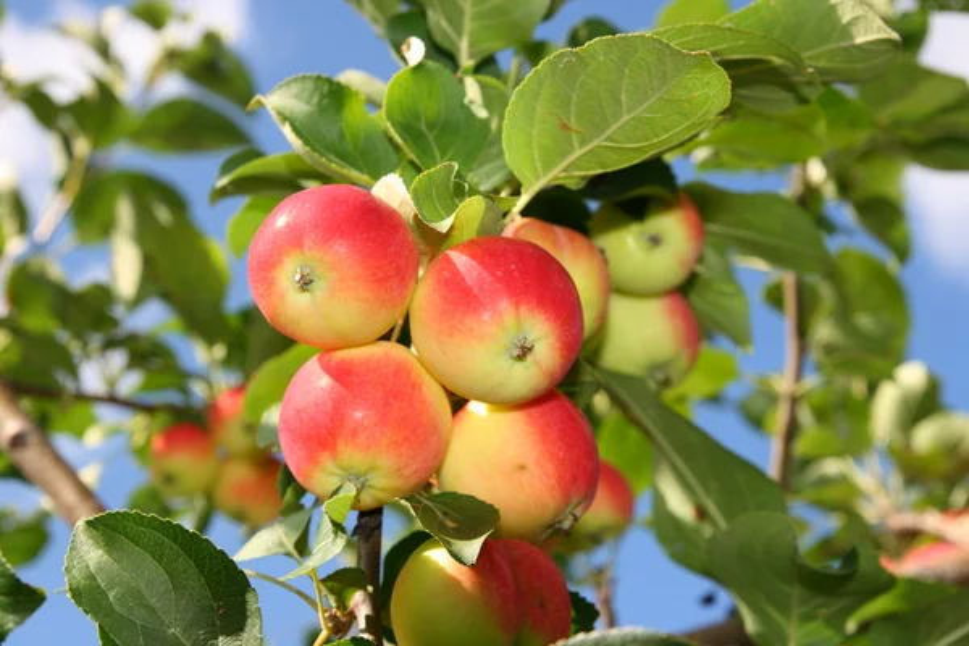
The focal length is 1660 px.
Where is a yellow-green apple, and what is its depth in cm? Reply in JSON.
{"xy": [333, 267], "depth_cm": 46.1}
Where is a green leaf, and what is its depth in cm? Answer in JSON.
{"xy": [617, 131], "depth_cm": 48.7}
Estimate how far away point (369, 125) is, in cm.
52.8
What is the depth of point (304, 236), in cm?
46.1
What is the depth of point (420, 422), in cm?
46.4
